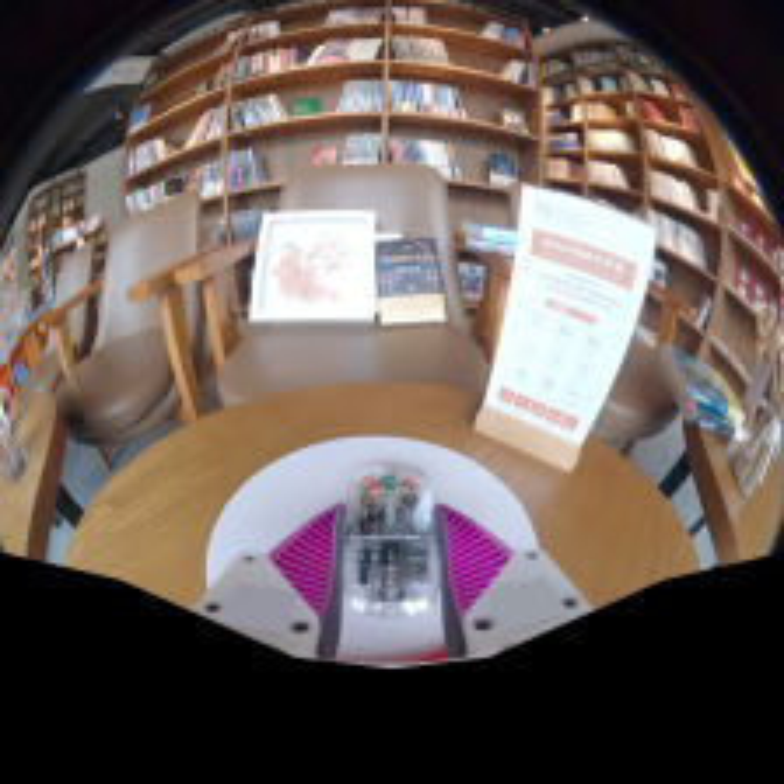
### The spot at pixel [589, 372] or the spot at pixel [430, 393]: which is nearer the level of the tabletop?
It's the spot at pixel [430, 393].

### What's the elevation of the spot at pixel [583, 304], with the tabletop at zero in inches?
Its height is 5.6 inches.

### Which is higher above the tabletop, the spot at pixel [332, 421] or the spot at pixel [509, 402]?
It's the spot at pixel [509, 402].

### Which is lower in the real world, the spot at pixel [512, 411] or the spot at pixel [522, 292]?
It's the spot at pixel [512, 411].

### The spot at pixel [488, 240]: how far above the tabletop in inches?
Its height is 5.1 inches.

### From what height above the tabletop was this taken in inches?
The camera is at 7.9 inches.

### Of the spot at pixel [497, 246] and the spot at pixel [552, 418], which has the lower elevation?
It's the spot at pixel [552, 418].

